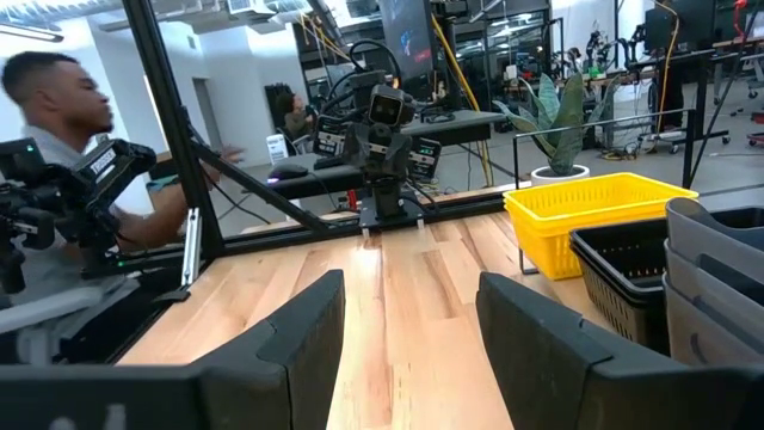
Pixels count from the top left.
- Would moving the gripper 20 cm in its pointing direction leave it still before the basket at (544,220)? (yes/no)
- yes
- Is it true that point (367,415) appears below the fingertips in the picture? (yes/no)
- yes
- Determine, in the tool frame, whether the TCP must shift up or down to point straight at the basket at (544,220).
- down
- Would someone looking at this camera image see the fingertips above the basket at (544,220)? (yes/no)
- no
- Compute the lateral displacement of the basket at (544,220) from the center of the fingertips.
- 179 mm to the right
